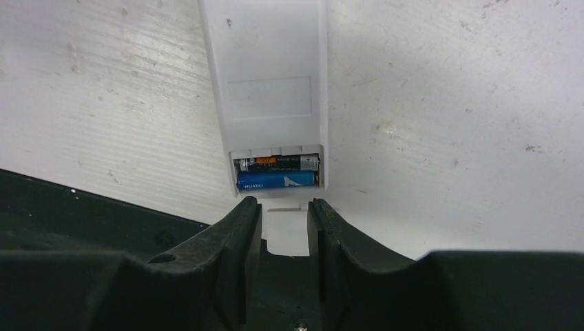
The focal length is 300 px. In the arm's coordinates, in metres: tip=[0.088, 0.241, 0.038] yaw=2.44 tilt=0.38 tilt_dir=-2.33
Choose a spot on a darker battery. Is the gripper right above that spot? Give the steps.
Darker battery: pixel (278, 162)
Going straight down, the gripper lands at: (283, 182)
Error right in the picture ≈ -0.003 m
Error up in the picture ≈ 0.012 m
Picture right, in the arm's axes = (cos(yaw), sin(yaw)) = (cos(2.44), sin(2.44)) = (-0.764, 0.645)
Picture up, in the arm's axes = (-sin(yaw), cos(yaw)) = (-0.645, -0.764)
Move = error right * picture right + error up * picture up = -0.003 * (-0.764, 0.645) + 0.012 * (-0.645, -0.764) = (-0.005, -0.011) m
New position = tip + move = (0.088, 0.241) + (-0.005, -0.011) = (0.083, 0.230) m
Distance to move = sqrt((-0.005)^2 + (-0.011)^2) = 0.012 m
Lined up (within 0.02 m)? 0.012 < 0.02, so yes
